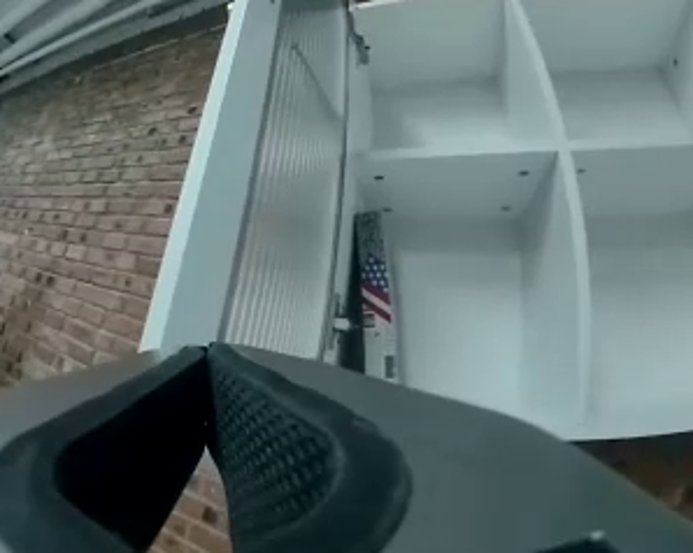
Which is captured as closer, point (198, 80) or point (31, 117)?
point (198, 80)

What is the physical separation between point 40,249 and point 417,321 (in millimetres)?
1258

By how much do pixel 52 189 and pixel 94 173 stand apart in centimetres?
26.3

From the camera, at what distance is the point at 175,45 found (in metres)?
1.07

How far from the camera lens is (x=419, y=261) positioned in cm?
67.5

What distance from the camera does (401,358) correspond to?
0.65 meters

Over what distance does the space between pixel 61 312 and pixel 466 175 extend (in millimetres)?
1153

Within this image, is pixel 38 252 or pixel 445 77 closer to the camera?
pixel 445 77

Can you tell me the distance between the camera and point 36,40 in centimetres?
103.2

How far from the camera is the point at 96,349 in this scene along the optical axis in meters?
0.85

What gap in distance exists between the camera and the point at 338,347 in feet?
1.48

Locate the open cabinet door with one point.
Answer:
(261, 194)

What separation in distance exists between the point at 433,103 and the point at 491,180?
1.049 feet

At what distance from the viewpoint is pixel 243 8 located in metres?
0.19

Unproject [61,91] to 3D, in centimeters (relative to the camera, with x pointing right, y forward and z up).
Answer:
(-141.8, 121.2, 89.8)

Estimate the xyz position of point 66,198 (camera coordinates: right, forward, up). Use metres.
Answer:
(-1.023, 1.007, 0.240)

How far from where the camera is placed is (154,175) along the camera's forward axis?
938mm

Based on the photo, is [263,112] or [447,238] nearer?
[263,112]
